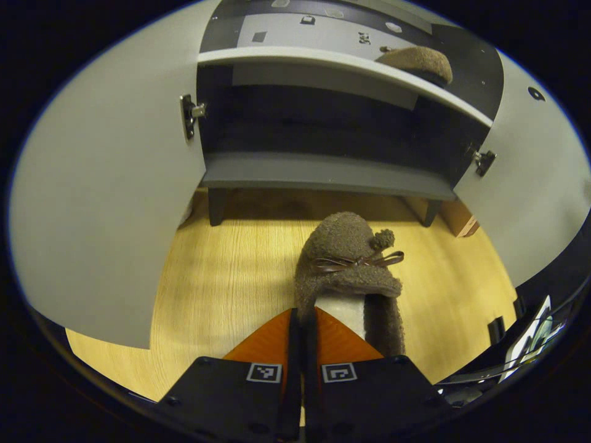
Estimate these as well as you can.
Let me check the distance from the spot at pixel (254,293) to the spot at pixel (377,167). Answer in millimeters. It comes to 325 millimeters.
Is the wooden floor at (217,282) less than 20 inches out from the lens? Yep
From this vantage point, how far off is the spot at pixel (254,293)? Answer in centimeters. 28.0 centimeters or so.
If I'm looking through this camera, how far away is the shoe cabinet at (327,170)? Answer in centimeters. Somewhere near 30.1 centimeters.
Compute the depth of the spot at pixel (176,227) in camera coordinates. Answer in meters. It's roughly 0.191 meters from the lens.
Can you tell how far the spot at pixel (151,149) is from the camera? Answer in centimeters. Looks like 12.8 centimeters.
